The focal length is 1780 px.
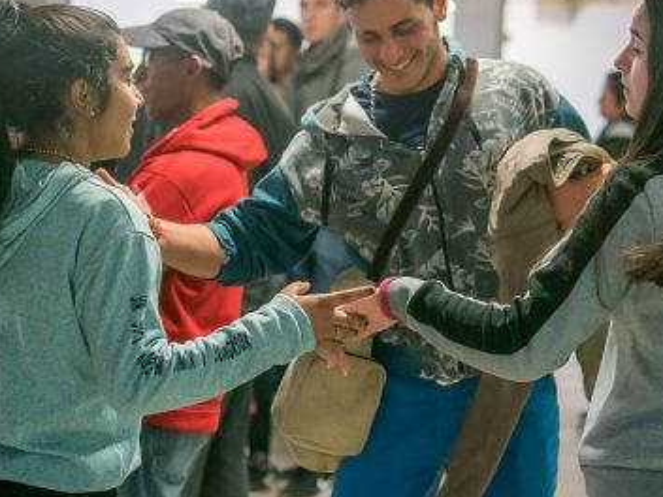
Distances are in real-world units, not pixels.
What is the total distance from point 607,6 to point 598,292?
69.9 feet

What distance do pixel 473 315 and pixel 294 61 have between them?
5.35 meters

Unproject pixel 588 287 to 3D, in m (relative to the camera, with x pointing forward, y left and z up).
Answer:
(2.32, -0.34, -0.05)

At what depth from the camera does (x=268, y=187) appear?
3227 millimetres

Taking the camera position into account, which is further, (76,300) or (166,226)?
(166,226)

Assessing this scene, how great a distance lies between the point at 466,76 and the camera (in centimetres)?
313

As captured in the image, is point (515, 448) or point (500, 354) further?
point (515, 448)

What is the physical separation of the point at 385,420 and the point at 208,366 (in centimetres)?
80

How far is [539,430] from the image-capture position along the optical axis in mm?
3103

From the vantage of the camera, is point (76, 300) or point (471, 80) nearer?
point (76, 300)

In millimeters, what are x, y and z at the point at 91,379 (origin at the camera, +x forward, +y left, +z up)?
(2373, 319, -174)

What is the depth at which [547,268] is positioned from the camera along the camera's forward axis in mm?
2334

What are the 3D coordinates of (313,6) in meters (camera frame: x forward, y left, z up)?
(6.68, 0.07, 0.91)

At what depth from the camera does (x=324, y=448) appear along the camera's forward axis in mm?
3065

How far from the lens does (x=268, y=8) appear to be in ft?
16.9

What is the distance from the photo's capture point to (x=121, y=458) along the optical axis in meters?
2.42

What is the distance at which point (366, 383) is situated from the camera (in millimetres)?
3051

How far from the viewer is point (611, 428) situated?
7.89 ft

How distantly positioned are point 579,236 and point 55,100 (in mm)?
726

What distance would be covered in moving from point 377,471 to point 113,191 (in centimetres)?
94

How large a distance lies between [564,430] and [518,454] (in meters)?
5.37
